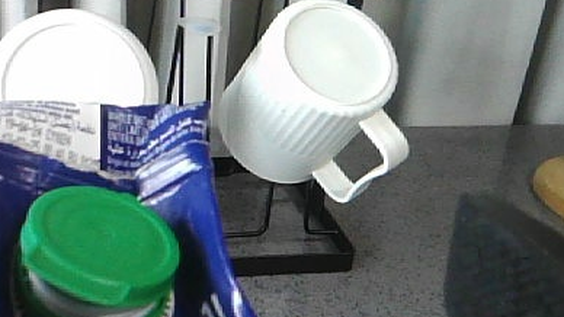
If the camera image were flipped horizontally, on which side of the cup would the green cap at pixel (93, 243) appear, left or right?
=> Right.
With pixel x growing to the right, is the gripper's x-coordinate smaller or larger than the cup's in the camera image?
=> Smaller.
To get the white plate at pixel (64, 54) out of the picture by the shortest sideways route, do I slide it right or left?
=> Left.
To get the white plate at pixel (64, 54) out of the picture by the shortest sideways route, do I slide it right or left?
=> Left.
To get the green cap at pixel (93, 243) out of the picture by the longest sideways route, do I slide it right or left?
=> Right.
